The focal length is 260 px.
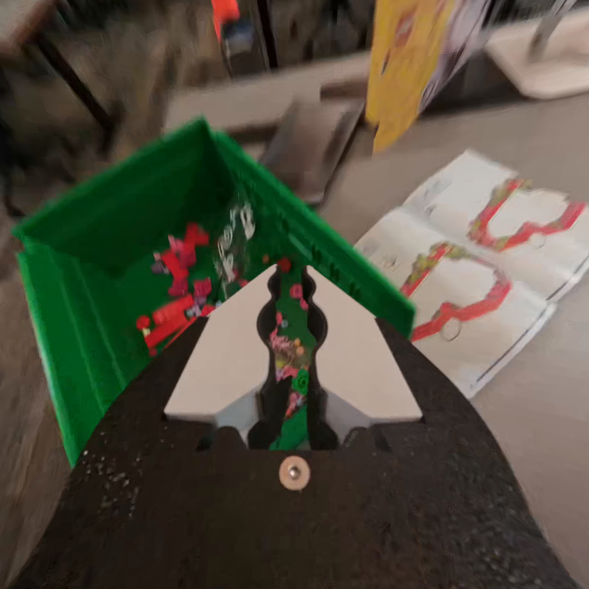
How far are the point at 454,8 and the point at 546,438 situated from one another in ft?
1.372

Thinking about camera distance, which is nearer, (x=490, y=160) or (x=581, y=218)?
(x=581, y=218)

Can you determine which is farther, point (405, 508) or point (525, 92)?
point (525, 92)

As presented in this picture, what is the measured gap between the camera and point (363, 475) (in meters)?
0.049

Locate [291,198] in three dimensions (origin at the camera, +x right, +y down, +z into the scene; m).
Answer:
(-0.003, -0.074, 0.200)

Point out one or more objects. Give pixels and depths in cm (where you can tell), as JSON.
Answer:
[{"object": "clear bag", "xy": [237, 239]}, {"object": "green bin", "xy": [84, 319], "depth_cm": 22.5}]

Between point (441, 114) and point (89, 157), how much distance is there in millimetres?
2269

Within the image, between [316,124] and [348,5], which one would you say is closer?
[316,124]

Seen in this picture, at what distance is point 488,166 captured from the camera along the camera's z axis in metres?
0.309

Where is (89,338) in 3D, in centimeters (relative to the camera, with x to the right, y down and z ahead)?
(-17.3, 3.7, 21.6)

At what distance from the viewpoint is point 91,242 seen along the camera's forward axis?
0.277m

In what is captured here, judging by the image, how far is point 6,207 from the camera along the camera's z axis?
1616 mm

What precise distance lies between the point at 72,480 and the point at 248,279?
21.6 cm

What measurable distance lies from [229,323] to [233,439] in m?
0.042

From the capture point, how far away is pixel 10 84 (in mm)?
2353

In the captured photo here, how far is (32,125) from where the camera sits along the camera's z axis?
6.730 feet

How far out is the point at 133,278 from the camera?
31.5cm

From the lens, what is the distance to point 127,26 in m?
2.656
